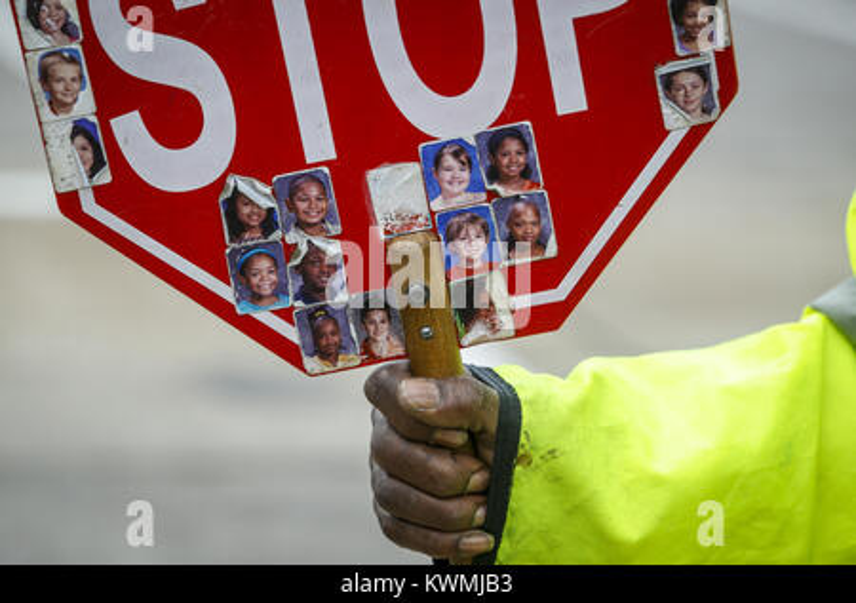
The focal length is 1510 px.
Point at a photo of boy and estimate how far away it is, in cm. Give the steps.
Position in the image: (59, 84)
Edges: (50, 50), (71, 116)
Span in the image = √((71 − 50)² + (116 − 50)²) = 69 px
True span ≈ 4.1 cm
Distance from the camera = focal length × true span ÷ span in the image = 1510 × 4.1 ÷ 69 = 89.7 cm
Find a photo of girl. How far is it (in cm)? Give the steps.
Position in the image: (468, 240)
Edges: (468, 208), (468, 274)
Span in the image = 274 − 208 = 66 px
True span ≈ 4.0 cm
Distance from the camera = focal length × true span ÷ span in the image = 1510 × 4.0 ÷ 66 = 91.5 cm
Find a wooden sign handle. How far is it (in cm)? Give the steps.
Position in the image: (425, 305)
Edges: (409, 234), (440, 377)
Span in the image = √((440 − 409)² + (377 − 234)²) = 146 px
True span ≈ 8.7 cm
Distance from the camera = focal length × true span ÷ span in the image = 1510 × 8.7 ÷ 146 = 90.0 cm
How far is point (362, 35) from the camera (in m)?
0.900
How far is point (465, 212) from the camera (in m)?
0.913
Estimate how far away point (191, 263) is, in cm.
90.8
